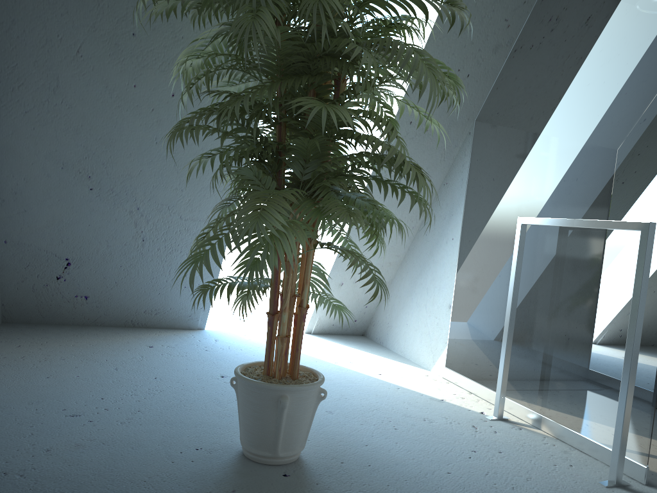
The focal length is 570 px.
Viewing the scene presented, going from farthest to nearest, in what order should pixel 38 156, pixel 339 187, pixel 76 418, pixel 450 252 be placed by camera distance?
pixel 450 252 > pixel 38 156 > pixel 76 418 > pixel 339 187

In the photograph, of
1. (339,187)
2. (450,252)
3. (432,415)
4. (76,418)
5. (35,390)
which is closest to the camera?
(339,187)

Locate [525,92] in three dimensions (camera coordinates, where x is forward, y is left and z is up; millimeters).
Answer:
(2613, -906, 709)

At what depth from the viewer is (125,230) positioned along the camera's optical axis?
2.93m

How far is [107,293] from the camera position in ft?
10.5

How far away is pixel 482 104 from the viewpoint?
292 centimetres

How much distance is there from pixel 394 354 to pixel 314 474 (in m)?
1.83

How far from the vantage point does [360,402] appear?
7.96 feet

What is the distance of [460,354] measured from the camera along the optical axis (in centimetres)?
290

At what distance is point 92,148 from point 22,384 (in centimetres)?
106

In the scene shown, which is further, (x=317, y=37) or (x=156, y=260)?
(x=156, y=260)

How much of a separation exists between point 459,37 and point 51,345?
2.45 meters

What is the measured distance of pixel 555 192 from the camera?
2.38 metres

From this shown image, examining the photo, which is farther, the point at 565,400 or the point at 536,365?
the point at 536,365

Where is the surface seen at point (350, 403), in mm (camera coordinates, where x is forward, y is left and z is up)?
(2405, -94, -663)

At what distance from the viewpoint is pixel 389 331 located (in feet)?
11.9

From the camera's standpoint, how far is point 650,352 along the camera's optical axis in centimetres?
191

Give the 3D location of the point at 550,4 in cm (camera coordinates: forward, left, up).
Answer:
(251, -98, 107)

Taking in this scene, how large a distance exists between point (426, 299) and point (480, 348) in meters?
0.55

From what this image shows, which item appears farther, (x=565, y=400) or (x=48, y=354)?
(x=48, y=354)

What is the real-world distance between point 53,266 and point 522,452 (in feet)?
7.95

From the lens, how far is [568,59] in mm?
2382

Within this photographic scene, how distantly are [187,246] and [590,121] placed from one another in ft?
6.74
